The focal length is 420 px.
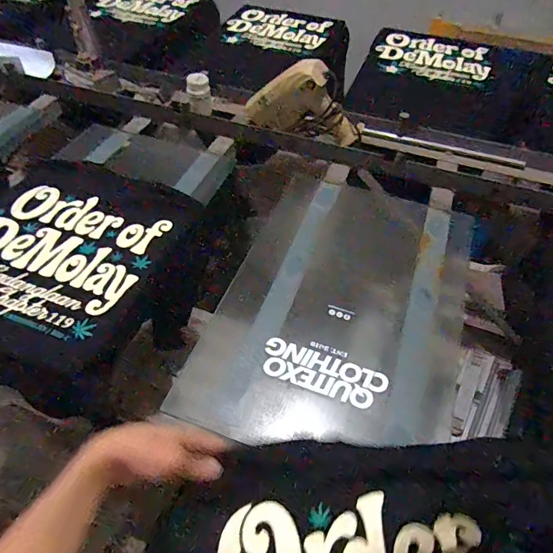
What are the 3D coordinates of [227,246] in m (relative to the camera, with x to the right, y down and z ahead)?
(-0.099, -0.061, 0.852)

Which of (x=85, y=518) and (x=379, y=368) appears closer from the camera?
(x=85, y=518)

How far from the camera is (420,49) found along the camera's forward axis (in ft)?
4.686

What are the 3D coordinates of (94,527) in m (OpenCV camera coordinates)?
(-0.176, 0.242, 0.403)

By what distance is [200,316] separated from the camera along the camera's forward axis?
2.663 feet

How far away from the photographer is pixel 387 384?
64.4 cm

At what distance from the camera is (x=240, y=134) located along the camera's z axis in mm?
1057

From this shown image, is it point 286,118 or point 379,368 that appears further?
point 286,118

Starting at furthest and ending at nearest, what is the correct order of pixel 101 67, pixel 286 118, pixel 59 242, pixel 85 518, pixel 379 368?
pixel 101 67, pixel 286 118, pixel 59 242, pixel 379 368, pixel 85 518

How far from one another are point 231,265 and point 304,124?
0.437 meters

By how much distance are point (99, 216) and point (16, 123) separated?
0.491 meters

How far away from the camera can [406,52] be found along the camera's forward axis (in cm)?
141.8

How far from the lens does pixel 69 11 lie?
115.7 centimetres

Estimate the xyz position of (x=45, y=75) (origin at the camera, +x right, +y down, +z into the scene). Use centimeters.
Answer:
(-73.0, -63.5, 132.2)

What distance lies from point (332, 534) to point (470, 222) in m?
0.702

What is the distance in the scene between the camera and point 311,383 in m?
0.642

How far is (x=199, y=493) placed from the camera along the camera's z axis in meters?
0.450

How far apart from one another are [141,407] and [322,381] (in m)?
0.340

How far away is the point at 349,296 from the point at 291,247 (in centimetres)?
16.4

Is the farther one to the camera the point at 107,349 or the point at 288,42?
the point at 288,42

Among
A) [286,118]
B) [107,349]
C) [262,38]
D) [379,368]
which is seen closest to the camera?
[379,368]

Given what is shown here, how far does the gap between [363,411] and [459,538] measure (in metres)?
0.258

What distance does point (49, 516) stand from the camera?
1.265 feet
